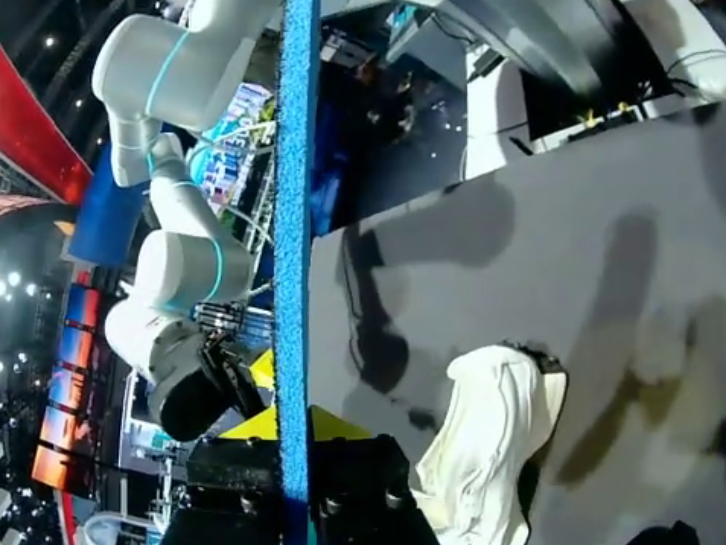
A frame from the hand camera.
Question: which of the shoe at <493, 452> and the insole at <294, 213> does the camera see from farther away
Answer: The shoe

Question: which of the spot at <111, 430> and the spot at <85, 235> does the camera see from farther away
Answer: The spot at <111, 430>

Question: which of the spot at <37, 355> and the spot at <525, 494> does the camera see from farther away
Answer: The spot at <37, 355>

